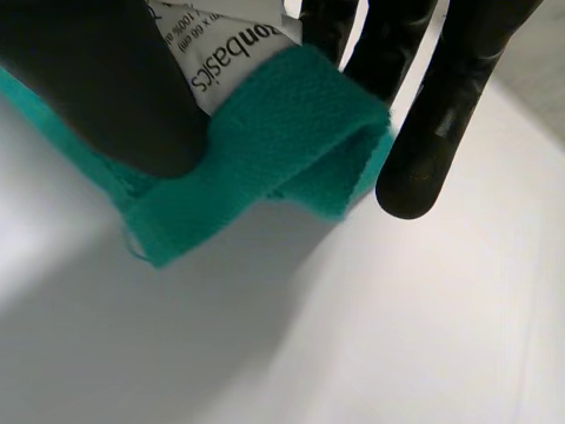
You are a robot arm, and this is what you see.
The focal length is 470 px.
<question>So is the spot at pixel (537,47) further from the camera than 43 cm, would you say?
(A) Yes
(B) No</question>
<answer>A</answer>
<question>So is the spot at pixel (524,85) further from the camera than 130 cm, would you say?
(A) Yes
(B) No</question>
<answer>B</answer>
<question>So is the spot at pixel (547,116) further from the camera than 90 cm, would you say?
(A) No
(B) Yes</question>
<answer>A</answer>
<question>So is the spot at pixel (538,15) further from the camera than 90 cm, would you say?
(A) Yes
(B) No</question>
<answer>B</answer>
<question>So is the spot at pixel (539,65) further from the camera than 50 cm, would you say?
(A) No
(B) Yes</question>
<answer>B</answer>
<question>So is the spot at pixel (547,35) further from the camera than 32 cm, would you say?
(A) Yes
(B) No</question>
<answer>A</answer>
